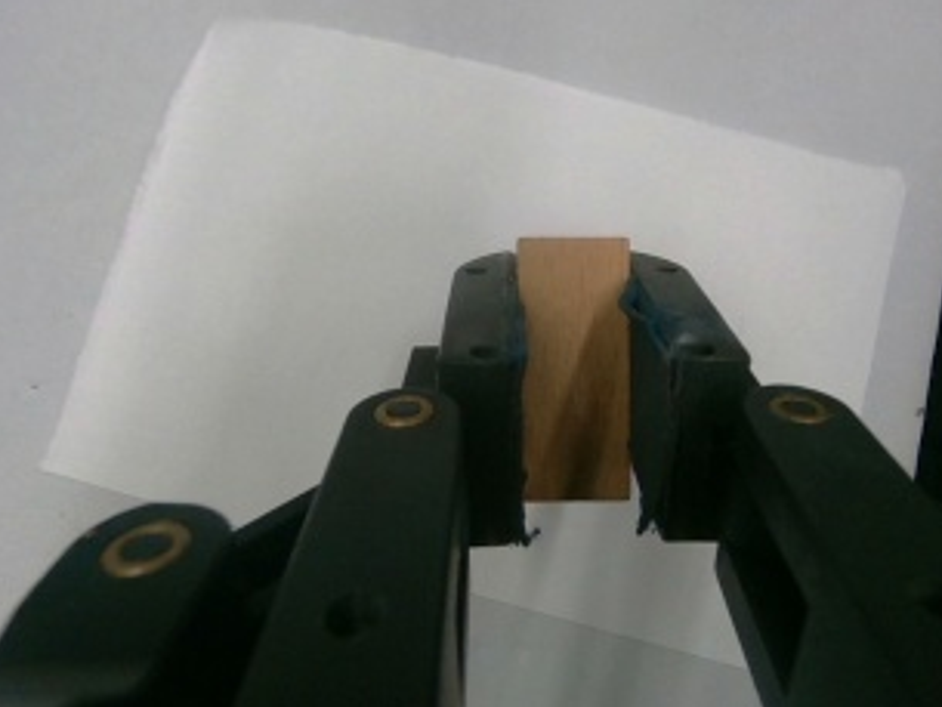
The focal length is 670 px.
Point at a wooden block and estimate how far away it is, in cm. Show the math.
Position in the image: (572, 270)
Edges: (574, 239), (574, 498)
Apparent size = 498 − 239 = 259 px
True size ≈ 4.0 cm
Distance = focal length × true size ÷ apparent size = 670 × 4.0 ÷ 259 = 10.3 cm
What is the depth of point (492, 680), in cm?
12.4
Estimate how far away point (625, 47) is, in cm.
14.2
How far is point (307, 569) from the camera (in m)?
0.055
